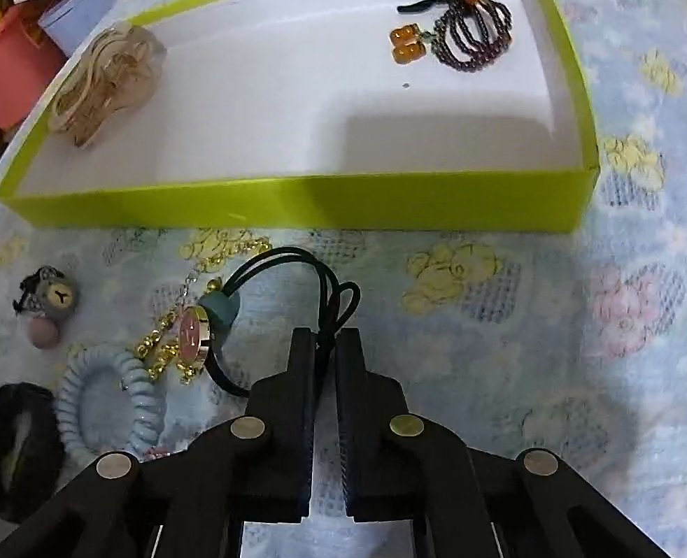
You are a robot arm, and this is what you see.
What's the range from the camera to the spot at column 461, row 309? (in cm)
12.7 centimetres

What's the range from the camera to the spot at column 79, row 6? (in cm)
52.1 centimetres

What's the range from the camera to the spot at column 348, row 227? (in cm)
14.6 centimetres

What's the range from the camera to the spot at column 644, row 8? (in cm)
15.8 centimetres

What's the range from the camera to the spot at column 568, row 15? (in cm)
16.9 centimetres

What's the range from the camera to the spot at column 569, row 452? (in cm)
10.1 centimetres

